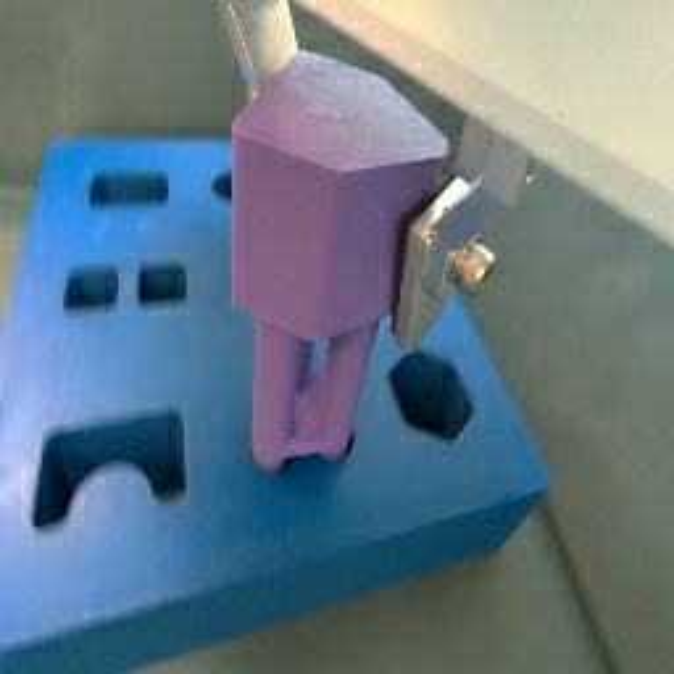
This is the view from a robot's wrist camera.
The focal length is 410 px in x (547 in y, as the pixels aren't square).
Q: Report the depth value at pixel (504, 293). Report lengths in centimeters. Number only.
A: 29.4
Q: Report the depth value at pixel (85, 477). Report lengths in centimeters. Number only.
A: 17.4
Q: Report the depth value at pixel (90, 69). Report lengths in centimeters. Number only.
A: 28.4
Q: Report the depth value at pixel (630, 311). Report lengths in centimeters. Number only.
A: 23.5
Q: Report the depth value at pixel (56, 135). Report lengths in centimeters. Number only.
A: 29.5
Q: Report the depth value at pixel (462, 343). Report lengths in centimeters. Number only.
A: 22.4
